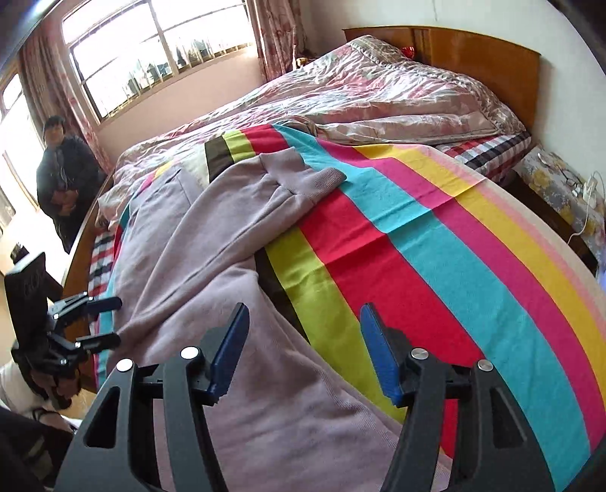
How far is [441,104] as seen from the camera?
2.220 feet

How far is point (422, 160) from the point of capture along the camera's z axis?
289mm

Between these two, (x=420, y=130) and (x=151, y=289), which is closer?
(x=151, y=289)

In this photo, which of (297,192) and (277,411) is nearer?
(277,411)

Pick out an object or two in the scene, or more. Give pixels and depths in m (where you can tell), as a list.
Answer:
- floral quilt (379, 95)
- window (152, 57)
- headboard (474, 53)
- bystander (64, 178)
- ribbed cuff (307, 182): 0.287 m

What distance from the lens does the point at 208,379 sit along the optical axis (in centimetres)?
6.4

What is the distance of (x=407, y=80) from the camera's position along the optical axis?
2.796 feet

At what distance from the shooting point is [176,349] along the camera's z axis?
16.4 centimetres

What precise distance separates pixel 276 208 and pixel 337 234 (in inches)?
2.82

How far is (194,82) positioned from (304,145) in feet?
6.133

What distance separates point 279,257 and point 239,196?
109 millimetres

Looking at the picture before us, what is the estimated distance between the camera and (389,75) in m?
0.938

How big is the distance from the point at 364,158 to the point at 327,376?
33.9 centimetres

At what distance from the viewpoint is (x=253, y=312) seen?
175 mm

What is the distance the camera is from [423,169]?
0.908 feet

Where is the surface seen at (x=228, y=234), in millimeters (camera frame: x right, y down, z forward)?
(-82, -17, 241)

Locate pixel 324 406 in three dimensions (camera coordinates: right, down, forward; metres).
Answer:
(0.014, 0.106, 0.133)

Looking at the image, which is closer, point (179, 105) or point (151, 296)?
point (151, 296)
